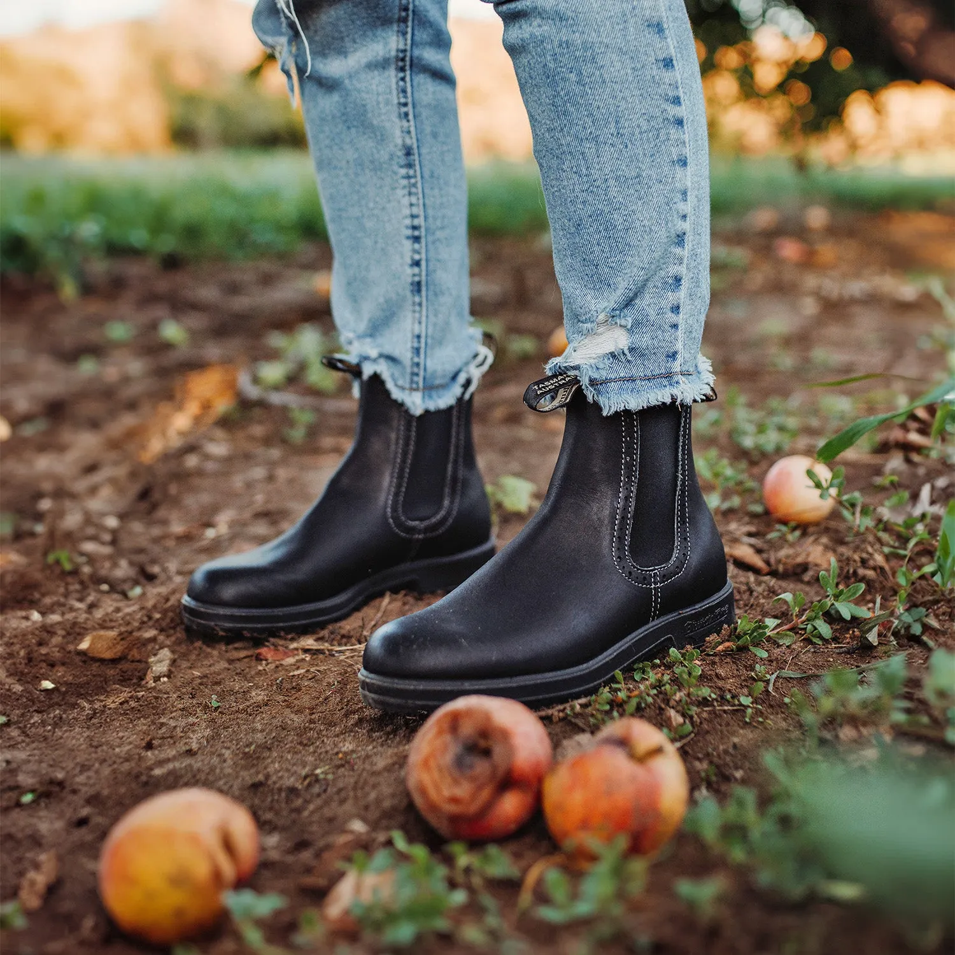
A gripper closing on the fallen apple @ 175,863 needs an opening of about 0.070 meters.
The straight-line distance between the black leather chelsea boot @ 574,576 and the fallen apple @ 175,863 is 0.322 meters.
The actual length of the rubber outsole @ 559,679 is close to 0.238 meters.
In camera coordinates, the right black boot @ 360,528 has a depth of 1.055 meters.
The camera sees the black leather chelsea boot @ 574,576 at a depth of 0.895 meters.
